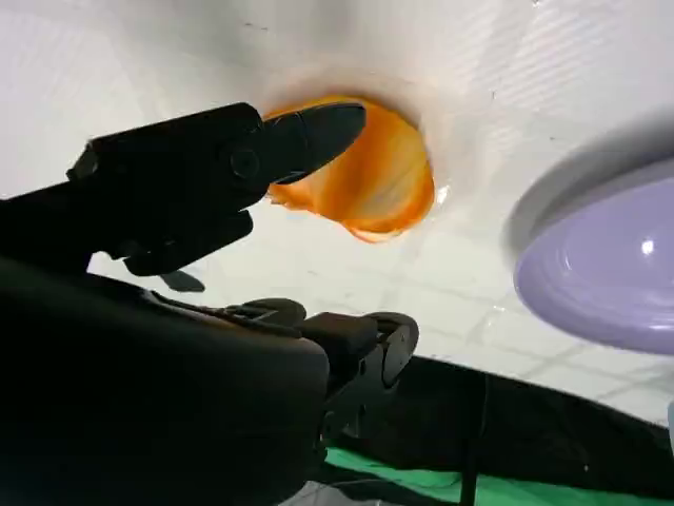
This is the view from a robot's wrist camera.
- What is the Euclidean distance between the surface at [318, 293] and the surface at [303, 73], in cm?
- Approximately 23 centimetres.
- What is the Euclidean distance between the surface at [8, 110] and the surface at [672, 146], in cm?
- Approximately 37 centimetres.
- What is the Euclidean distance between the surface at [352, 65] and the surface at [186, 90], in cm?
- Approximately 9 centimetres.
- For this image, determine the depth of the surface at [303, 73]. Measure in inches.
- Looks like 8 inches.
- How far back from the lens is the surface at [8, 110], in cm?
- I'd say 27 centimetres.
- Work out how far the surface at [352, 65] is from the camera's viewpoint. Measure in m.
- 0.18 metres from the camera.
